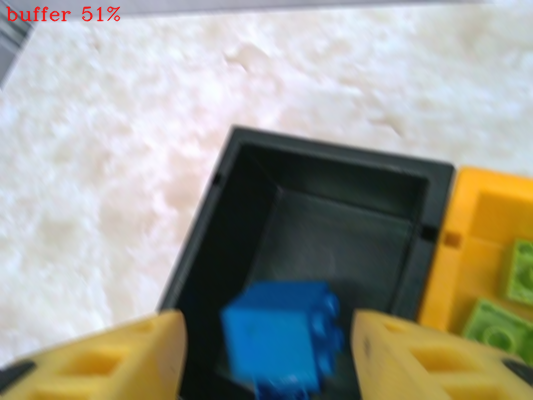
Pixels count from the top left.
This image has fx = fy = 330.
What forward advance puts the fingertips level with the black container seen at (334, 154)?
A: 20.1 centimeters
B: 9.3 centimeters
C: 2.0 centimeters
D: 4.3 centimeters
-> B: 9.3 centimeters
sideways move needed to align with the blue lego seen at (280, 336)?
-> right by 0.5 centimeters
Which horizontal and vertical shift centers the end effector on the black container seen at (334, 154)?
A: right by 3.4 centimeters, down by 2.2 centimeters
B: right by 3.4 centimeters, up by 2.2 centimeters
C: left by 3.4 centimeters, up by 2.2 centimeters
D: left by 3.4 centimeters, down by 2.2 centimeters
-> B: right by 3.4 centimeters, up by 2.2 centimeters
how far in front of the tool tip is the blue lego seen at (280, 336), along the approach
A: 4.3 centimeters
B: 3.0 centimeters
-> B: 3.0 centimeters
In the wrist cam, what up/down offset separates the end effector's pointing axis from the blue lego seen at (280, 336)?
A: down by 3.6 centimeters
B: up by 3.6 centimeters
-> A: down by 3.6 centimeters
